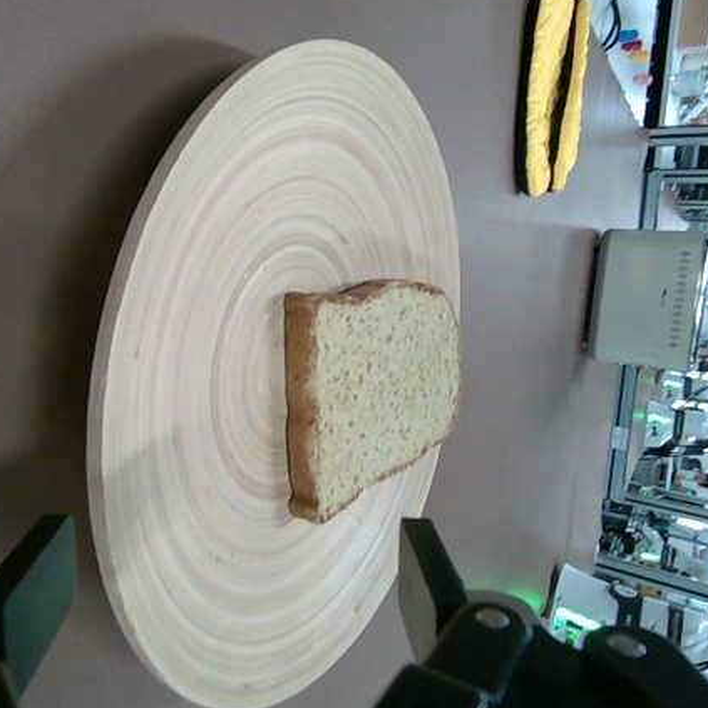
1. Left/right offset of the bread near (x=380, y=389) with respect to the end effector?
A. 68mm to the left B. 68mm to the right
B
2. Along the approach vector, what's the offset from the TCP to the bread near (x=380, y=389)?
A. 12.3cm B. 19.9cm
B
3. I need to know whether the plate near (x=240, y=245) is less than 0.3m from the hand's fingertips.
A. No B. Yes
B
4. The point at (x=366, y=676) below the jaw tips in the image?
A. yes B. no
A
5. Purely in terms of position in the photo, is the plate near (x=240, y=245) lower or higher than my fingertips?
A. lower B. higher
B
